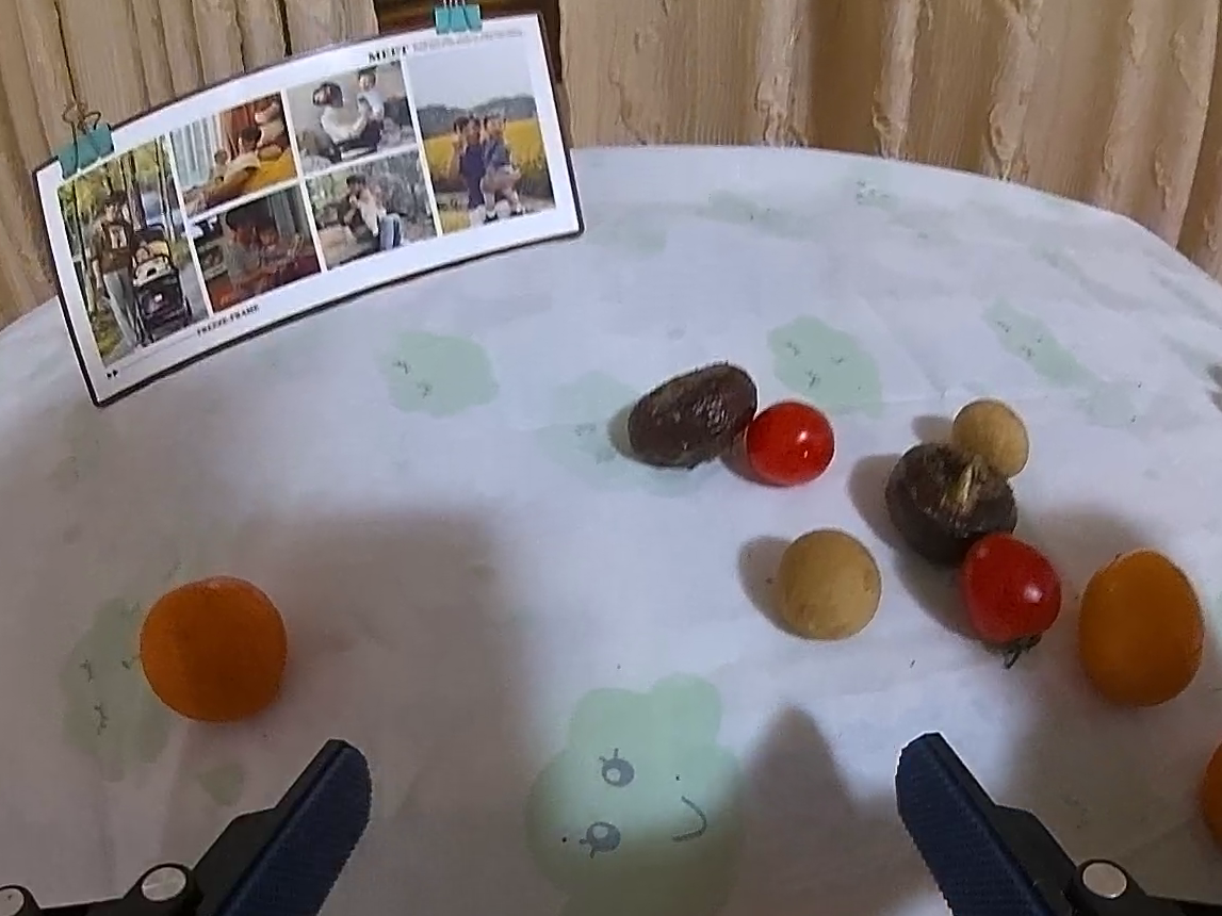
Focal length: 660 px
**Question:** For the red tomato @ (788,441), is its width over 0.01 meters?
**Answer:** yep

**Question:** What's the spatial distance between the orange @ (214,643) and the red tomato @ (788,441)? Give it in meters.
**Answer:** Around 0.159 meters.

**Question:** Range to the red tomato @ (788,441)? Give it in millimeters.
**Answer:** Around 181 millimeters.

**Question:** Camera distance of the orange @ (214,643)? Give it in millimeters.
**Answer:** Looks like 128 millimeters.

